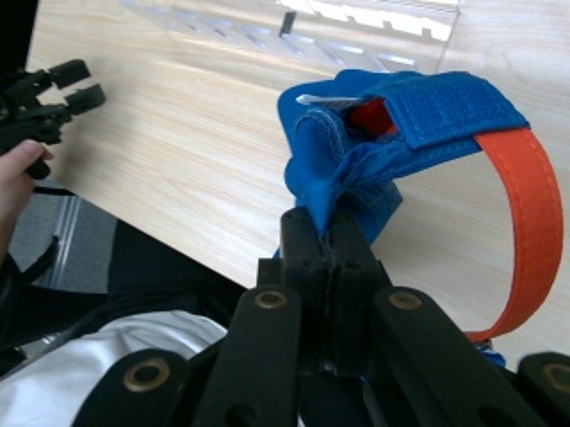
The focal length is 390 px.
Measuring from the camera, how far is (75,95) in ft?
1.352

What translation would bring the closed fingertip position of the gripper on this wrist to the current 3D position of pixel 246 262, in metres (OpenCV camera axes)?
(-0.046, 0.042, 0.274)

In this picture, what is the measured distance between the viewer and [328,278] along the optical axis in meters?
0.084

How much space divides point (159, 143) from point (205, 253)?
137mm

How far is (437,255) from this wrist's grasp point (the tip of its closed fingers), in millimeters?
227

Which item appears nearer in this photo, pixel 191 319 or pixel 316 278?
pixel 316 278

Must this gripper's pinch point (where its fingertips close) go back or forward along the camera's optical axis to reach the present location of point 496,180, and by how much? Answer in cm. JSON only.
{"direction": "forward", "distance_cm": 17.5}

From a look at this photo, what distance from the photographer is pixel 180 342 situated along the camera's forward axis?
0.451 meters

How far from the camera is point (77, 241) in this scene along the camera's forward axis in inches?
56.04

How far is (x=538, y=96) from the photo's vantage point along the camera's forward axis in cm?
27.4

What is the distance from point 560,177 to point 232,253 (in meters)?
0.283

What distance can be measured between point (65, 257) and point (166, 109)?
1273 millimetres

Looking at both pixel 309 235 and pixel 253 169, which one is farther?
pixel 253 169

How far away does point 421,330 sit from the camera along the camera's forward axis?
6.4cm

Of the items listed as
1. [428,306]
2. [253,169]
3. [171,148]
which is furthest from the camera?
[171,148]

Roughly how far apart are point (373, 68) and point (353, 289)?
11.30 inches

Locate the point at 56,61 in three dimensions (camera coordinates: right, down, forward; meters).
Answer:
(-0.306, -0.204, 0.511)

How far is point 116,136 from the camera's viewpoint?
0.464 metres

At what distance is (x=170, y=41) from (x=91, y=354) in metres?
0.344

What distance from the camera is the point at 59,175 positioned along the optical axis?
1.689ft

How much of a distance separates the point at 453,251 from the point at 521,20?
0.175 metres

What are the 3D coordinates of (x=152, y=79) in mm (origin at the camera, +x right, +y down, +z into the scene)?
(-151, -153, 436)

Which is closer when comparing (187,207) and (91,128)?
(187,207)

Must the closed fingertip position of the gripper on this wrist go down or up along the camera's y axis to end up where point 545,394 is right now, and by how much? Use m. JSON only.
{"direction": "down", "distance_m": 0.019}

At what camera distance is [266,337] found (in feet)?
0.206

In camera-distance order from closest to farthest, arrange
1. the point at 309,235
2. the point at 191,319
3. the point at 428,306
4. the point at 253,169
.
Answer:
the point at 428,306
the point at 309,235
the point at 253,169
the point at 191,319

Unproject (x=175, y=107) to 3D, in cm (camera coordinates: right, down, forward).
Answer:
(-12.0, -11.6, 42.2)
